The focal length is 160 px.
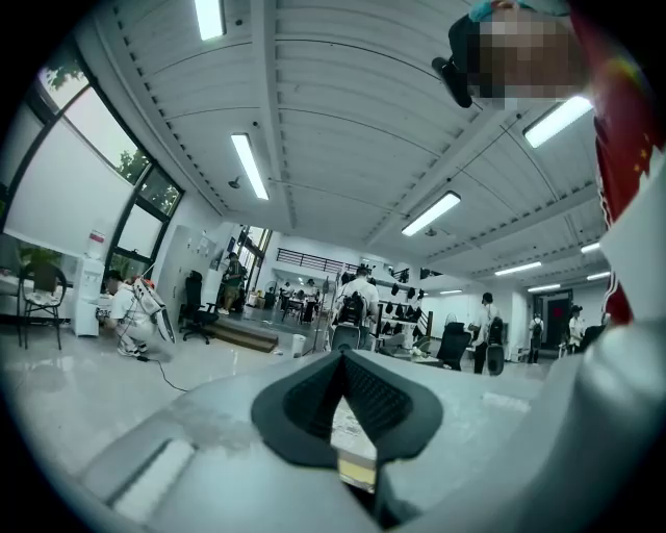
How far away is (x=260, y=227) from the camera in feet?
11.349

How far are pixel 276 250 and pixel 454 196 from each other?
4.501 meters

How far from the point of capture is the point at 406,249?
12.494 ft

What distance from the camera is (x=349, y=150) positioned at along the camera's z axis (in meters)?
1.578

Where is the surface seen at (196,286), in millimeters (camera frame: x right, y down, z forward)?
(-2397, 313, 2170)

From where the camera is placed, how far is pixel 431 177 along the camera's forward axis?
1521 mm

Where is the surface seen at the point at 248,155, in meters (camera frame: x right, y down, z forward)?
(-0.976, -1.262, 1.396)

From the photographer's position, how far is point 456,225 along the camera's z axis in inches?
93.63

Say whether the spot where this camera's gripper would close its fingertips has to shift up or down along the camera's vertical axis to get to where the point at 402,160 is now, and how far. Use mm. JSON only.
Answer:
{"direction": "up", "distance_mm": 1318}

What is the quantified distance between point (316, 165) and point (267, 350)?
120.72 inches

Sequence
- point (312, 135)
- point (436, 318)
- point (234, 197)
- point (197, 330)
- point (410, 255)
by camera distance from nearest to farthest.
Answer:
point (312, 135)
point (197, 330)
point (234, 197)
point (410, 255)
point (436, 318)

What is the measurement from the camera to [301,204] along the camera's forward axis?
2.824m

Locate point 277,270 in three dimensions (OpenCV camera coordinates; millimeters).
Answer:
(-1696, 46, 4399)

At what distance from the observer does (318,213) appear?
10.055 ft

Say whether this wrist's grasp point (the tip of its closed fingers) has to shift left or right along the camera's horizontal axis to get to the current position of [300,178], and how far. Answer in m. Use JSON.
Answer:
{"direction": "left", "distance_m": 0.550}

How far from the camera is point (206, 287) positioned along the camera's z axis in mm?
2690

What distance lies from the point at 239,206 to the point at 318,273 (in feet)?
8.733

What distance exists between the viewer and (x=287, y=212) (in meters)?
2.847

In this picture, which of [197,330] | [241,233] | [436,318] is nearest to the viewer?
[197,330]

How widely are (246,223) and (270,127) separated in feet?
8.849

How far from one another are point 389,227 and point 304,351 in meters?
2.813

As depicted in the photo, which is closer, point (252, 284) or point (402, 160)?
point (402, 160)

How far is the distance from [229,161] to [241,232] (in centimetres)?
286.7

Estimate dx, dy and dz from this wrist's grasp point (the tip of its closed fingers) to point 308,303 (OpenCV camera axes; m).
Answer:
(-0.795, 0.957, 4.331)

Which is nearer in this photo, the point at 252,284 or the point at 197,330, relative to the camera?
the point at 197,330

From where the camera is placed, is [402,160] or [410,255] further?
[410,255]

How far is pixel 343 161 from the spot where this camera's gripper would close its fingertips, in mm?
2162
